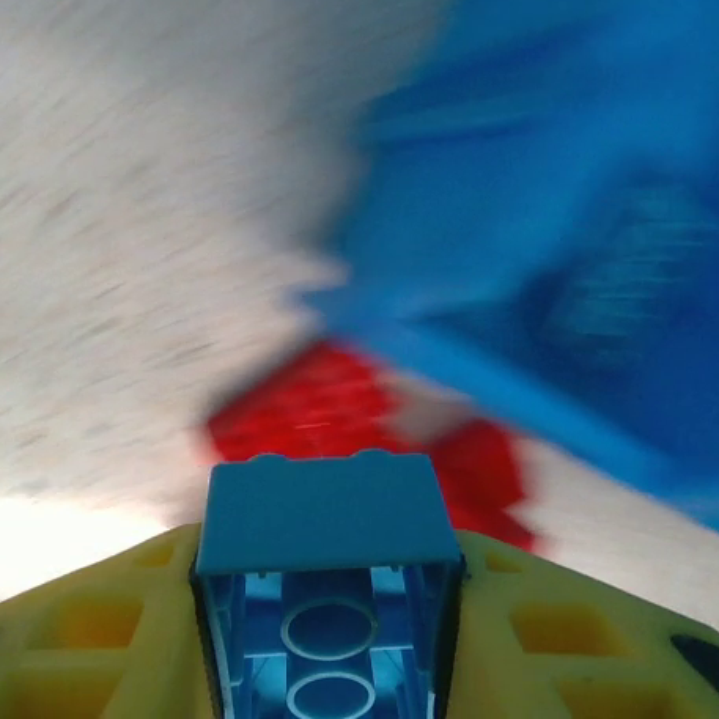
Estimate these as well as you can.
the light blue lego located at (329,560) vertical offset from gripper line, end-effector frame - 19mm up
